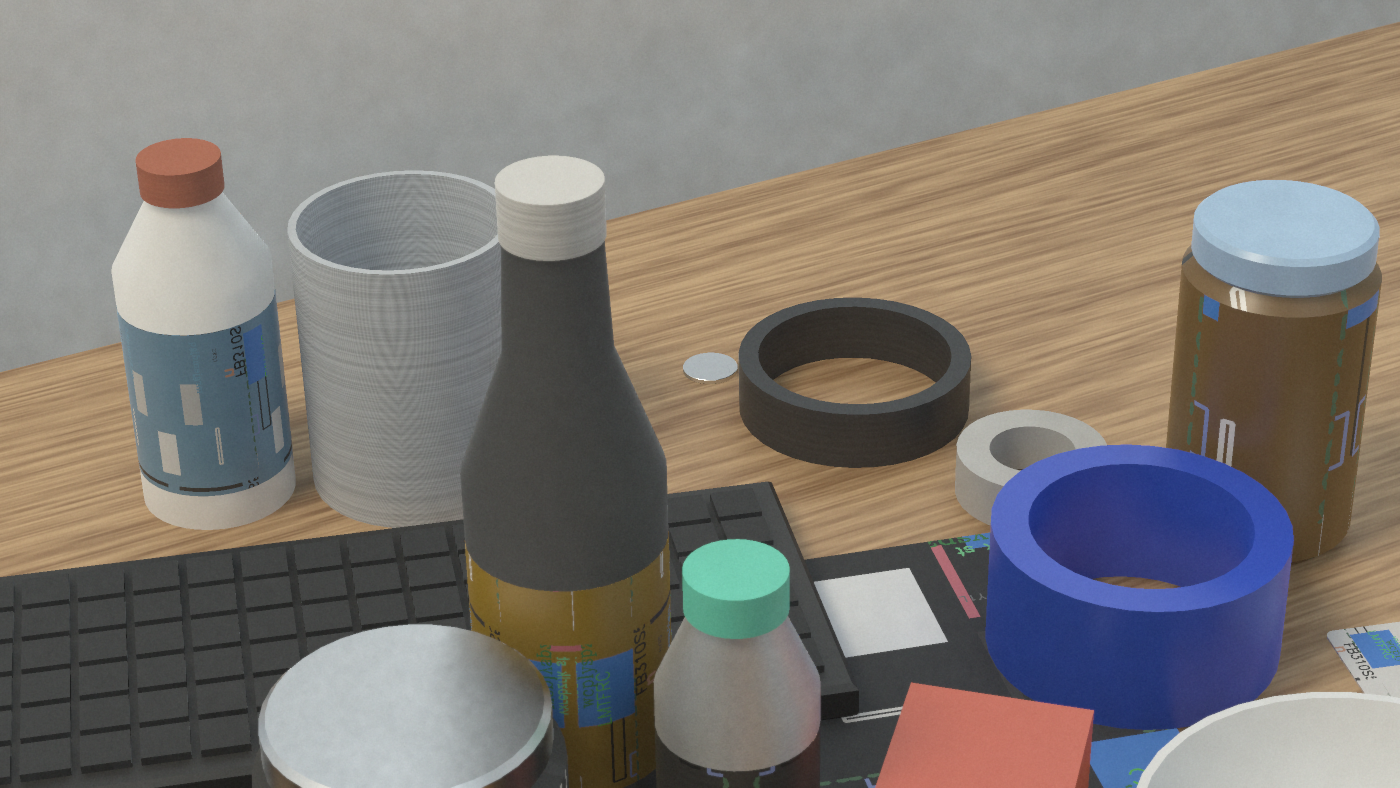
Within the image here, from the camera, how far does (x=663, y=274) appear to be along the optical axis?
1.181 metres

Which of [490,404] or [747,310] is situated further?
[747,310]

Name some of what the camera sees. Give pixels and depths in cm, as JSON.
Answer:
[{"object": "bottle", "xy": [737, 678], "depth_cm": 75.9}, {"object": "coin", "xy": [710, 368], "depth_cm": 110.8}]

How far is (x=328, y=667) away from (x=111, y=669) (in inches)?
6.61

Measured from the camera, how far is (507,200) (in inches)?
28.97

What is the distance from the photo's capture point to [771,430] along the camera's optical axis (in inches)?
41.53

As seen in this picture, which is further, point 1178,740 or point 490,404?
point 1178,740

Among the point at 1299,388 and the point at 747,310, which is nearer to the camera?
the point at 1299,388

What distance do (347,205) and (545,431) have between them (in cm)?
29.0

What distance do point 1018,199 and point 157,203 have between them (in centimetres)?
43.4

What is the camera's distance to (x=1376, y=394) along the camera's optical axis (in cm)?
108.7

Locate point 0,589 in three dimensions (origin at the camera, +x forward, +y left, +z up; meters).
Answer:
(0.954, 0.245, -0.068)

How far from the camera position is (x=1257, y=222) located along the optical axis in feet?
3.088

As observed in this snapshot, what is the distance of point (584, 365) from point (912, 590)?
254mm

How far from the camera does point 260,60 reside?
48.81 inches

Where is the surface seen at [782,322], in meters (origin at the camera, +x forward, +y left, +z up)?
(1.096, -0.033, 0.029)

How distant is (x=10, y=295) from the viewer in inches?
48.63

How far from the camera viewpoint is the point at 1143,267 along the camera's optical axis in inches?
46.47
